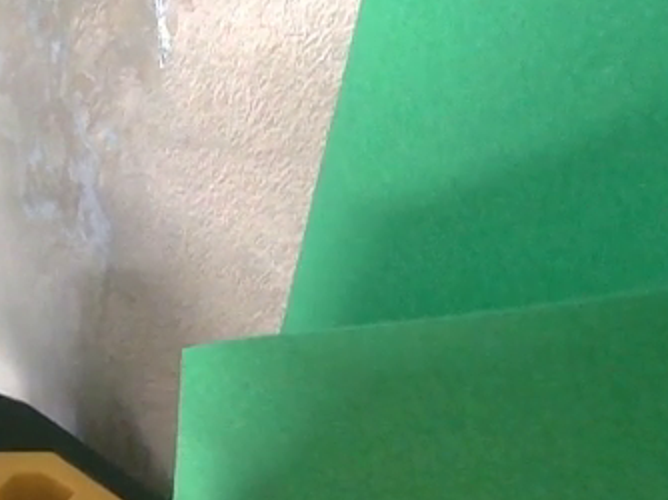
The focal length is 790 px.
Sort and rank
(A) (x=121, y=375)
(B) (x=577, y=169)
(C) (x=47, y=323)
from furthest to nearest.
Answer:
1. (C) (x=47, y=323)
2. (A) (x=121, y=375)
3. (B) (x=577, y=169)

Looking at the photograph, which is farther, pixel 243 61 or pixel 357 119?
pixel 243 61

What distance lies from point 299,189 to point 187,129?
0.084 feet

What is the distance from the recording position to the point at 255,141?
107 mm

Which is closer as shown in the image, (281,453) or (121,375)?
(281,453)

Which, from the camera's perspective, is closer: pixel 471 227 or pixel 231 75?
pixel 471 227

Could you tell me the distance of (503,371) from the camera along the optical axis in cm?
6.5

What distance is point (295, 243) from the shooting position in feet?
0.342

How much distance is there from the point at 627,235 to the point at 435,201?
0.018 metres

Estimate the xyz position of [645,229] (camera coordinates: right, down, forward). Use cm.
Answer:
(2.4, -0.1, 6.5)

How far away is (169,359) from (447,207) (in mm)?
71

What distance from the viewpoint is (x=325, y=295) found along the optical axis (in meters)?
0.089

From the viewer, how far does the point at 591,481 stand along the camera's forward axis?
0.208 feet

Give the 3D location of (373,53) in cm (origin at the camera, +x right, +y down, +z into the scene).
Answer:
(0.4, -2.0, 8.3)

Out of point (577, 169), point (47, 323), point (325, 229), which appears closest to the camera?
point (577, 169)

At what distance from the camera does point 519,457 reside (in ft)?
0.217

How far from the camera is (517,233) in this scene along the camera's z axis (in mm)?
72

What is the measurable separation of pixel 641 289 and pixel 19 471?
10.0 centimetres

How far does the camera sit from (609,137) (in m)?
0.066

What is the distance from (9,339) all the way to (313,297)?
0.421 ft

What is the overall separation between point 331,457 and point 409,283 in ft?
0.062

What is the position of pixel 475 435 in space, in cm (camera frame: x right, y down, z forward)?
(1.2, 1.6, 6.8)

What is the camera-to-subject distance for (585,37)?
6.7cm
